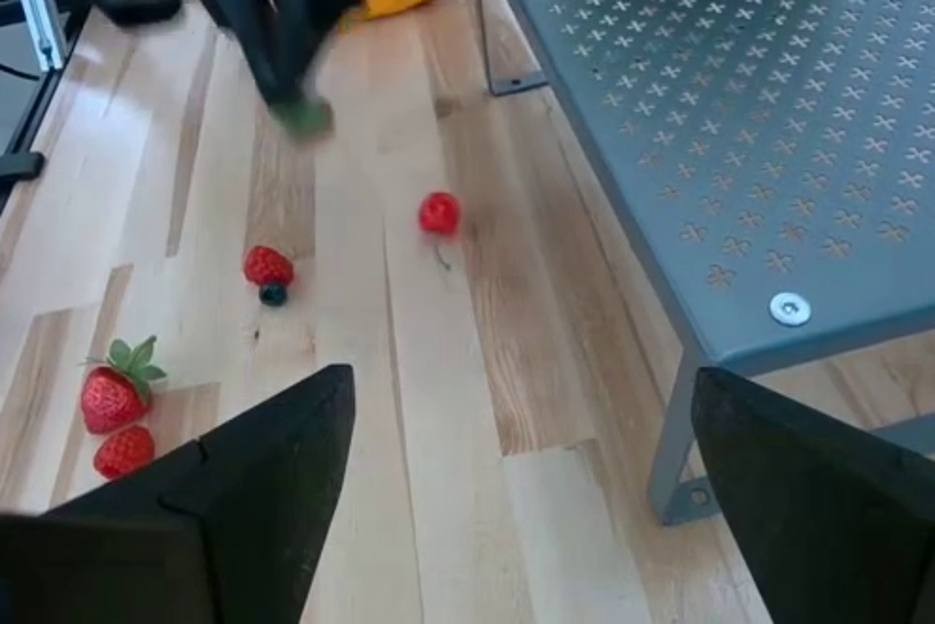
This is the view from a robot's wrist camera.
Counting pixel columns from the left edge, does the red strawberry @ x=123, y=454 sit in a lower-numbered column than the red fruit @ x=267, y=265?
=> yes
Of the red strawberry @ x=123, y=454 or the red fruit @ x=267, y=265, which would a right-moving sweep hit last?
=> the red fruit
